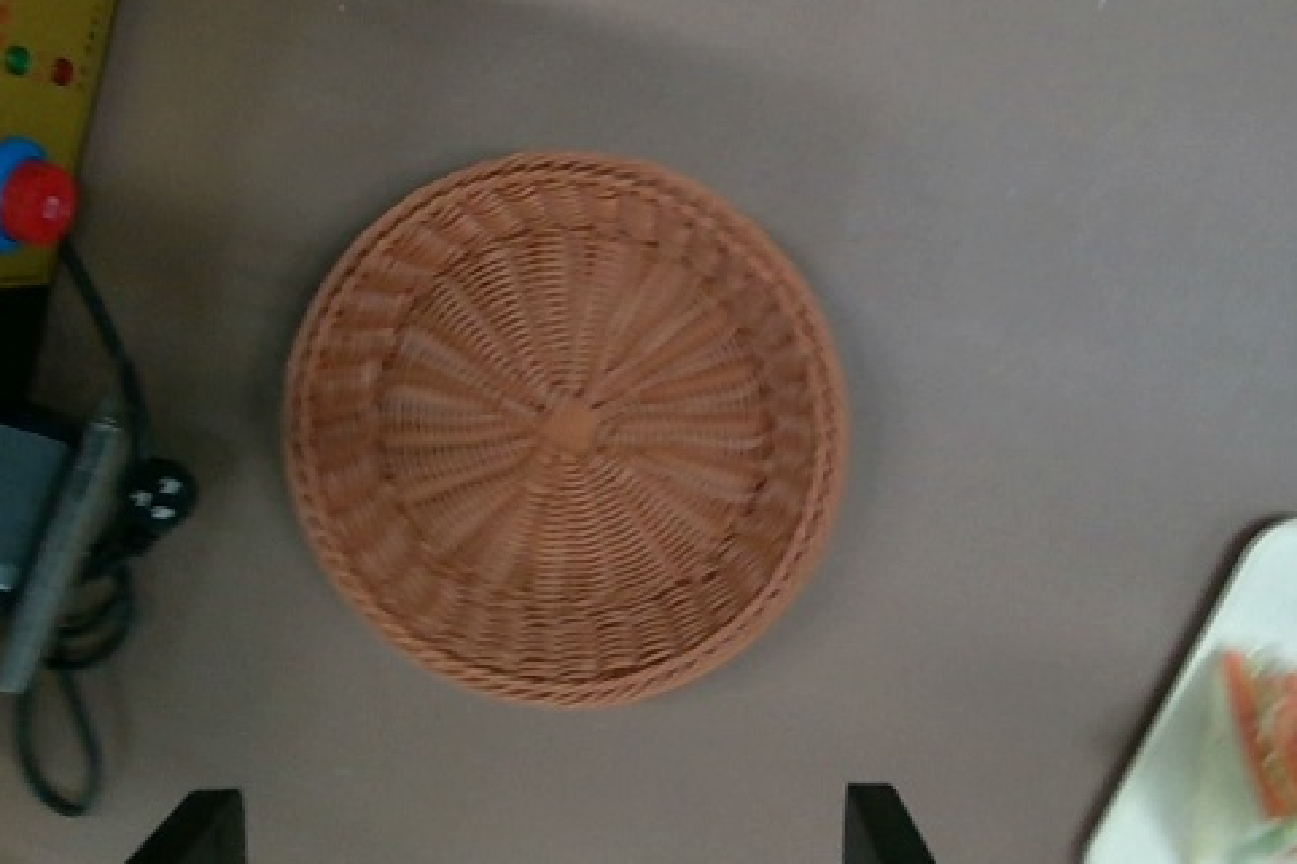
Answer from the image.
Q1. Check whether the basket weave measures more than 59 cm from side to side. (yes/no)
A1. No

Q2. What's the depth of the basket weave in this frame?
A2. Approx. 57.9 cm

